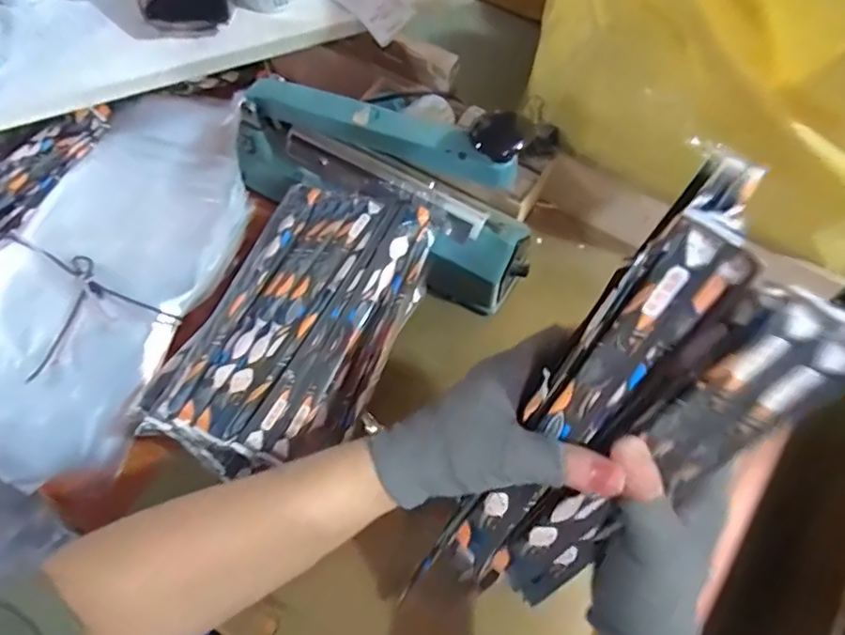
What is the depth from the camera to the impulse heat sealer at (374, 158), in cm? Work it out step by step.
Edges: (243, 103), (529, 266)
Actual size across the view ≈ 29.5 cm
Size in the image = √((529 − 243)² + (266 − 103)²) = 329 px
Focal length ≈ 540 px
Depth = focal length × actual size ÷ size in the image = 540 × 29.5 ÷ 329 = 48.4 cm
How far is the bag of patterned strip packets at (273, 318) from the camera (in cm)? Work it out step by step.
Edges: (367, 197), (222, 477)
Actual size across the view ≈ 25.7 cm
Size in the image = √((367 − 222)² + (477 − 197)²) = 315 px
Depth = focal length × actual size ÷ size in the image = 540 × 25.7 ÷ 315 = 44.1 cm
